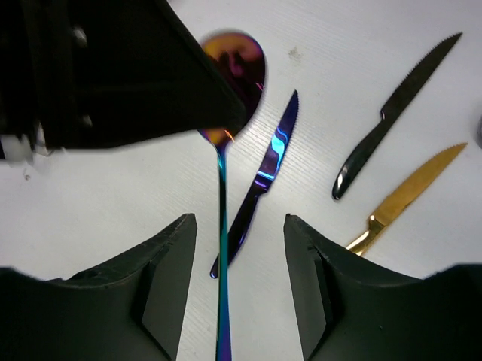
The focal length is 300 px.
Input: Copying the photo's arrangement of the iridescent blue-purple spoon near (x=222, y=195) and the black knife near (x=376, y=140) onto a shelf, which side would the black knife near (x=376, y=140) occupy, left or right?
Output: Right.
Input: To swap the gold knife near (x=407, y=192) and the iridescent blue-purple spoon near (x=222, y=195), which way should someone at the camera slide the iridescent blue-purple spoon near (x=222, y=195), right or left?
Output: Right.
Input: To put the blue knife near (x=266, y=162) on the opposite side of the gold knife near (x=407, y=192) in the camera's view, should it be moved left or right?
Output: Right.
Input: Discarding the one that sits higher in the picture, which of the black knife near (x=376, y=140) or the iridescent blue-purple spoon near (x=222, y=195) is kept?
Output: The iridescent blue-purple spoon.
